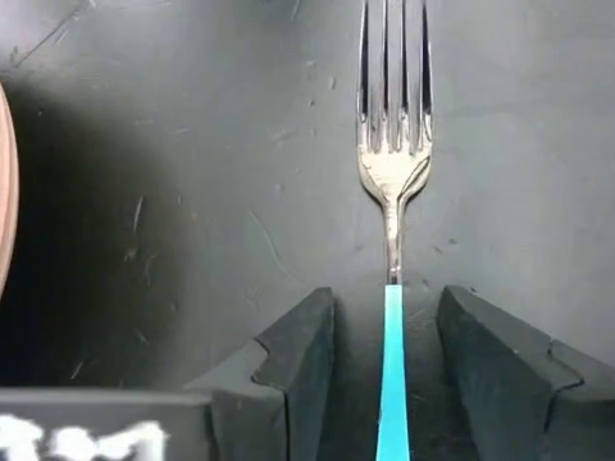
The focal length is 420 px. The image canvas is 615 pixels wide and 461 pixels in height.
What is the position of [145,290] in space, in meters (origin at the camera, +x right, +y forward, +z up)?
(-0.044, 0.117, -0.016)

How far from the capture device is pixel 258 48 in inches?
5.14

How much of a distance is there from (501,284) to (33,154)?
143 millimetres

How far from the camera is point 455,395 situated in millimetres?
95

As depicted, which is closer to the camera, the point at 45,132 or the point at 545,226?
the point at 545,226

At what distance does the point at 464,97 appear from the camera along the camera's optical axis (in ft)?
0.37

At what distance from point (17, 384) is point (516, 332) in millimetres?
126

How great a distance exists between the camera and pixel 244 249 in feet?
0.38

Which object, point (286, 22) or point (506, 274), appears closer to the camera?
point (506, 274)

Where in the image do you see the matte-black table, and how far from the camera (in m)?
(602, 153), 0.102 m

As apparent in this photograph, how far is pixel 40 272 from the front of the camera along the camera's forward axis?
125mm

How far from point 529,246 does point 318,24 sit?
3.57 inches

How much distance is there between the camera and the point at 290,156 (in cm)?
11.9

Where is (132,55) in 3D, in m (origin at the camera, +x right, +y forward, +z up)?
(-0.056, 0.139, 0.056)

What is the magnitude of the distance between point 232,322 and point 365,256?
39mm

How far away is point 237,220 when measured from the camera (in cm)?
11.7

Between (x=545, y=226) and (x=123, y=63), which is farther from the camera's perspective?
(x=123, y=63)

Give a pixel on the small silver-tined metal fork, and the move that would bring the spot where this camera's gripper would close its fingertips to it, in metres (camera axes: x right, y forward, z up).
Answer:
[393,153], offset (0.003, 0.003, 0.040)

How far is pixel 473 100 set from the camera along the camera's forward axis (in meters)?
0.11
